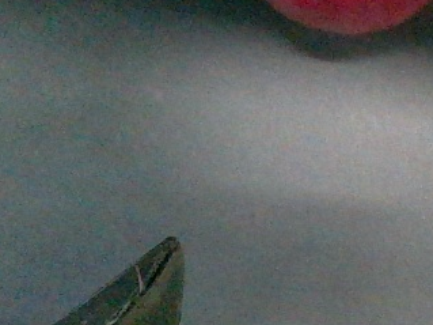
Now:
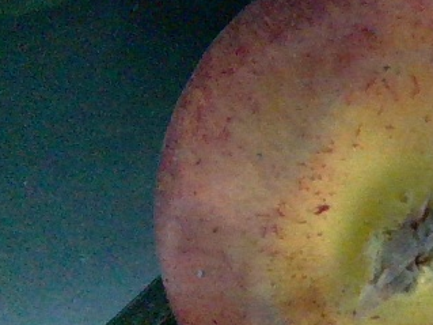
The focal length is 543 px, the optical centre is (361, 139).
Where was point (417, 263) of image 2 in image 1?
moved
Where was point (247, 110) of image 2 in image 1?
moved
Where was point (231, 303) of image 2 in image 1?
moved
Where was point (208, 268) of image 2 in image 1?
moved
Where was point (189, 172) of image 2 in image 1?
moved
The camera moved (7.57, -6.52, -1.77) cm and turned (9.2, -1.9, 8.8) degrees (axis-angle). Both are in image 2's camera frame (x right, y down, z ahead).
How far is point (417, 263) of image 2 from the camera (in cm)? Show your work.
Same point in image 1: it moved, so can't triangulate
Depth by eye ≈ 6.1 cm
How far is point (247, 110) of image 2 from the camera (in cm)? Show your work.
Same point in image 1: it moved, so can't triangulate
Depth by eye ≈ 6.0 cm
